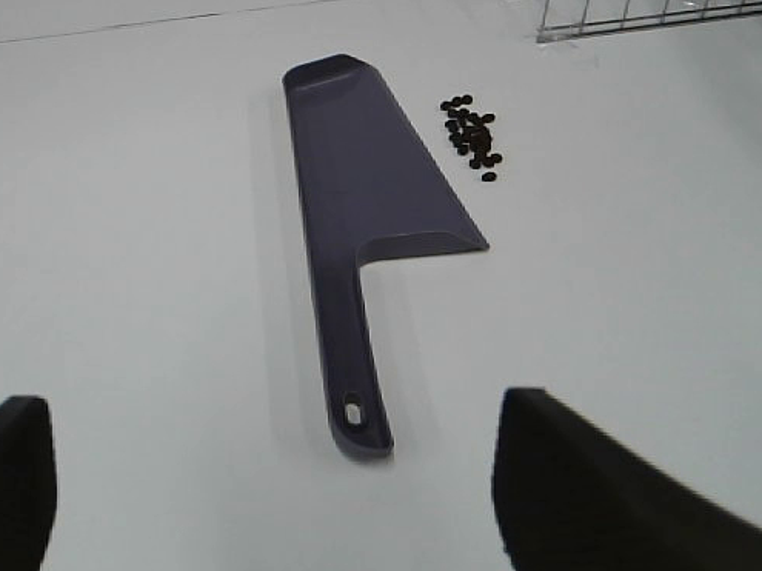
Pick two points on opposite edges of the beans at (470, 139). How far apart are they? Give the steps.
Actual size ≈ 2.9 cm
Endpoints: (451, 145), (491, 134)
Apparent size = √((491 - 451)² + (145 - 134)²) = 41 px
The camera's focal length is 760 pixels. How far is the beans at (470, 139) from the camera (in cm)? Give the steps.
Depth = focal length × actual size / apparent size = 760 × 2.9 / 41 = 53.8 cm
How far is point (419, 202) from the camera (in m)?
0.484
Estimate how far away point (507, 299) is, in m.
0.433
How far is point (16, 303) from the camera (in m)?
0.450
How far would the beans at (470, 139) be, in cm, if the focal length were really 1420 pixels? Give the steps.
Depth = focal length × actual size / apparent size = 1420 × 2.9 / 41 = 100.4 cm
